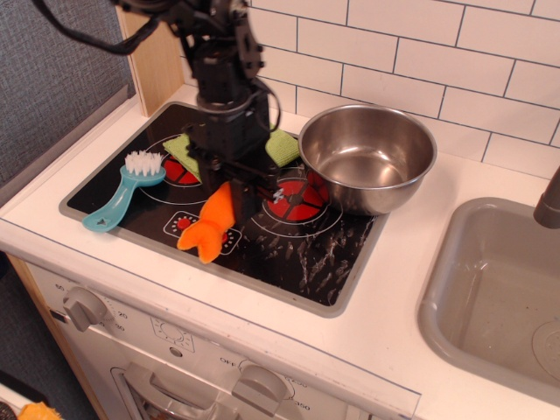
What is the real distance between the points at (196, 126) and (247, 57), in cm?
10.0
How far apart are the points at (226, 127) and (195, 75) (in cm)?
4.3
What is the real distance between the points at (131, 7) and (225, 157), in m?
0.139
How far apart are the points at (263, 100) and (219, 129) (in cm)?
4.1
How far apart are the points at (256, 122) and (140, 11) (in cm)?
13.0
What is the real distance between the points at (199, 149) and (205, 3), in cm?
16.0
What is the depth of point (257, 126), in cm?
41.0
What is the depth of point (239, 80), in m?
0.374
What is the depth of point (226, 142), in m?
0.396
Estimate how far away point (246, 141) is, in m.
0.407
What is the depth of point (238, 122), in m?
0.390
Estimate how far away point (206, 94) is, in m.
0.376
